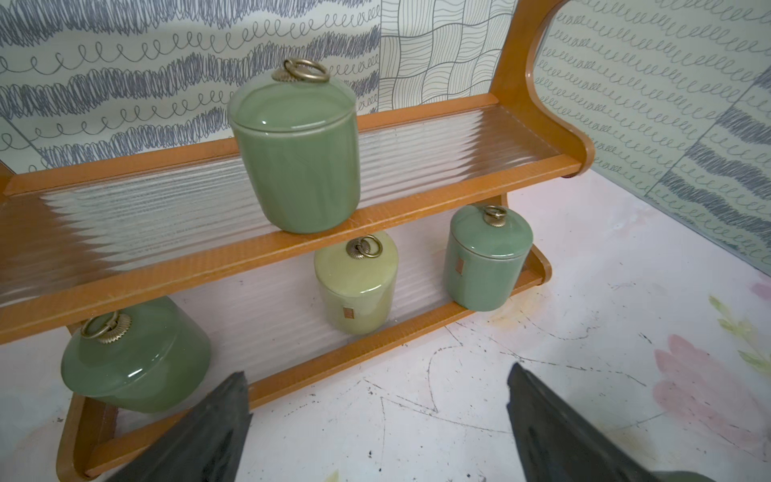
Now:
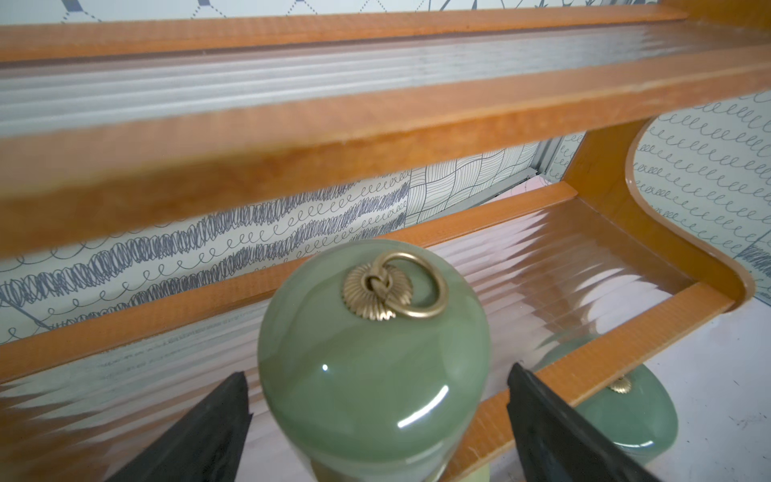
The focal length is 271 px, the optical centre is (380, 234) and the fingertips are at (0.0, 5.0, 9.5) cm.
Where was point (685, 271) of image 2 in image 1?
[557, 149]
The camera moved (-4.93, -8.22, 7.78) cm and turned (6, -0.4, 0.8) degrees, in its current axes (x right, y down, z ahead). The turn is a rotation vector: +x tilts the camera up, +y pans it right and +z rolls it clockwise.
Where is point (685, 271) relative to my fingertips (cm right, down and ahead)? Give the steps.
In image 1: (557, 149)
Lens distortion: small
With the camera's turn undone = (557, 149) rotated by (-6, 0.4, -0.8) degrees = (554, 177)
Shift in x = 554 - 685 = -131 px
Pixels from centre = 554 - 380 = 174 px
Depth = (focal length · move right - pixels from centre · move ahead) / shift = (271 · (-4.93) - 174 · 7.78) / (-131) = (-1336.03 - 1353.72) / (-131) = -2689.75 / (-131) = 20.5 cm
Right of the camera ≈ 23.2 cm
Down from the camera ≈ 2.7 cm
From the fingertips = (right, down, depth) - fingertips = (23.2, 2.7, 20.5) - (0.0, 5.0, 9.5) = (23.2, -2.3, 11.0) cm
Between the fingers? no
